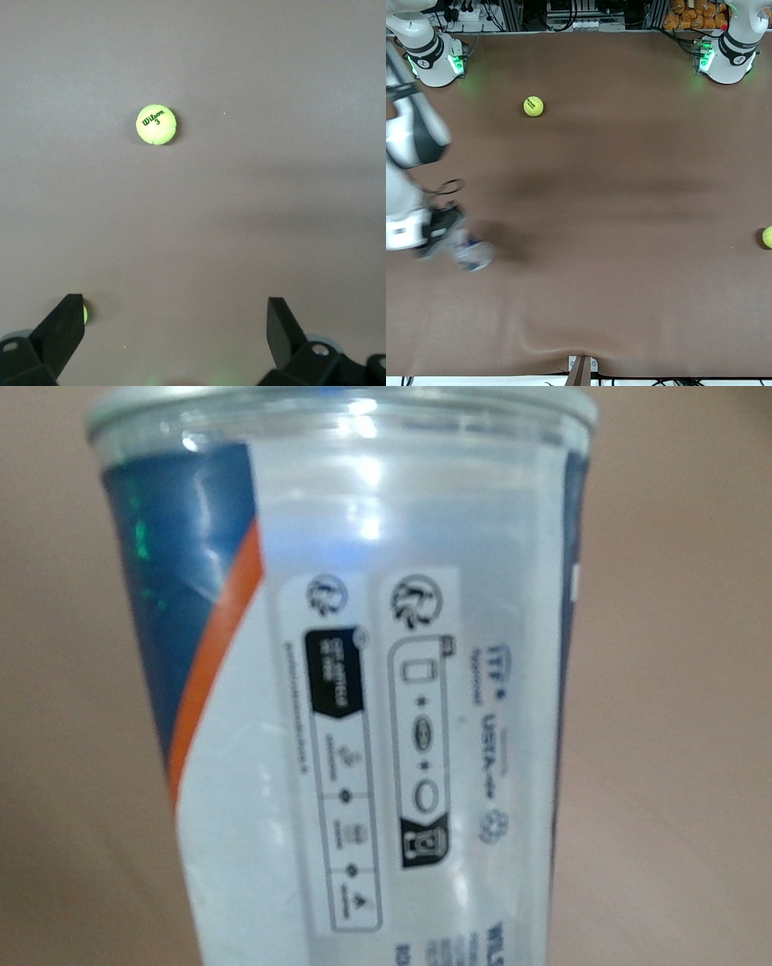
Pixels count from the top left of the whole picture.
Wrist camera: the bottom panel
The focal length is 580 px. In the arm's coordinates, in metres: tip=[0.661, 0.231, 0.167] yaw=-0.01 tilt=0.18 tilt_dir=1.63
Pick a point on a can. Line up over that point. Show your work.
Can: at (362, 724)
Going straight down, the gripper lands at: (404, 951)
Offset right in the picture ~ 0.000 m
Offset up in the picture ~ 0.056 m
Picture right, in the arm's axes = (cos(yaw), sin(yaw)) = (cos(-0.01), sin(-0.01)) = (1.000, -0.010)
Picture up, in the arm's axes = (-sin(yaw), cos(yaw)) = (0.010, 1.000)
Move = offset right * picture right + offset up * picture up = 0.000 * (1.000, -0.010) + 0.056 * (0.010, 1.000) = (0.001, 0.056) m
Target = tip + move = (0.661, 0.231) + (0.001, 0.056) = (0.662, 0.287) m
Length of the move = sqrt(0.001**2 + 0.056**2) = 0.056 m
Lined up before moving (within 0.02 m)? 0.056 >= 0.02, so no
